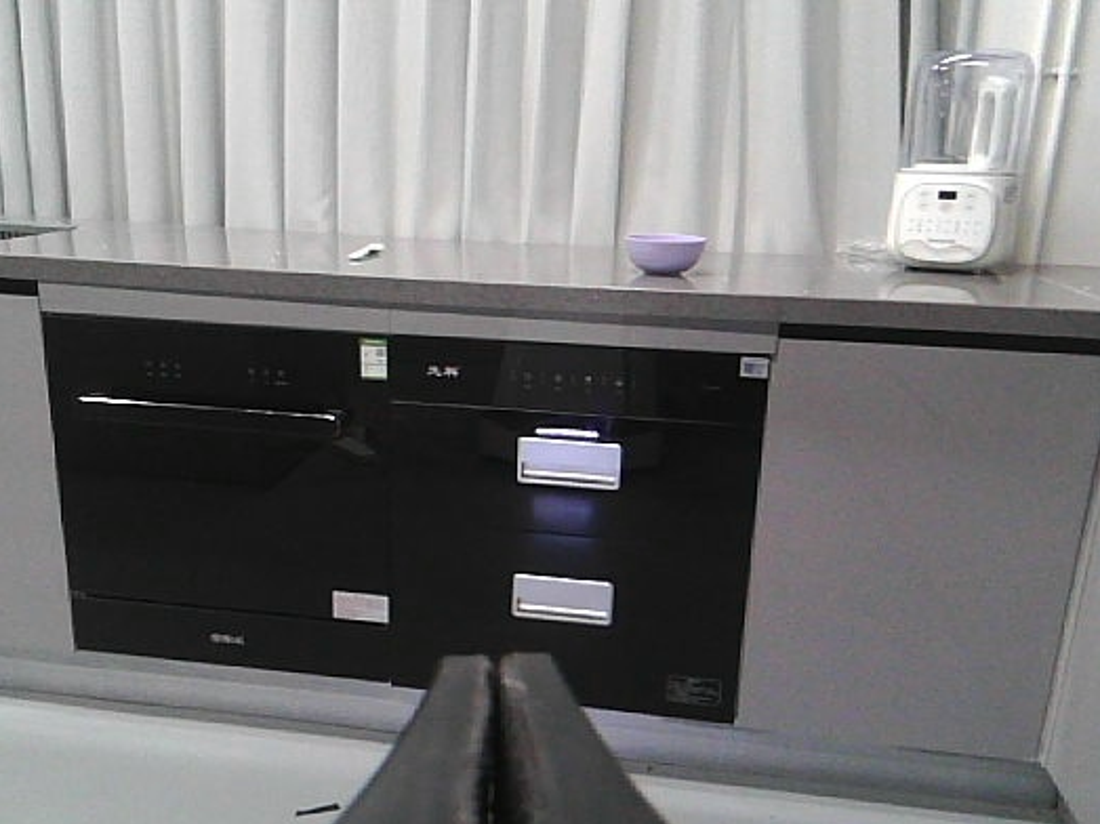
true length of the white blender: 0.37 m
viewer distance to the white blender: 1.77 m
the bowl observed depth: 1.63 m
